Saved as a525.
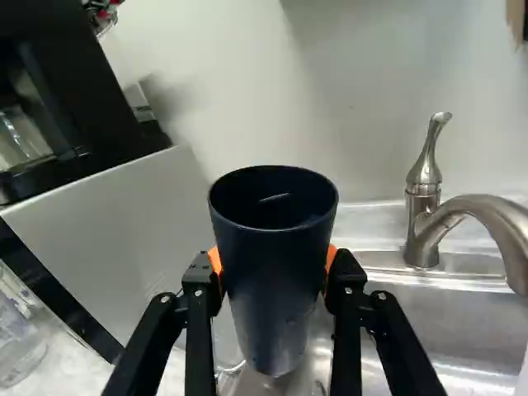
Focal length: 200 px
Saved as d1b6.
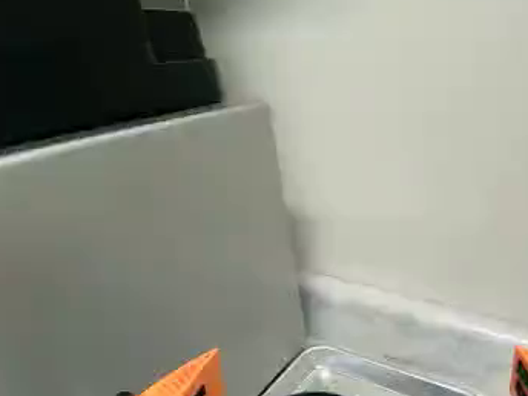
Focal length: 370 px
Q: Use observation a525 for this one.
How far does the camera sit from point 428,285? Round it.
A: 0.34 metres
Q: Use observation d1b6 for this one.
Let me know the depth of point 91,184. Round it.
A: 0.26 metres
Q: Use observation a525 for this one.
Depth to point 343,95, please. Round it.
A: 0.38 metres
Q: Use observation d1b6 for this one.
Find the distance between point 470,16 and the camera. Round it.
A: 0.29 metres
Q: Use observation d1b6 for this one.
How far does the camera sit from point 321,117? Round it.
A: 0.41 metres
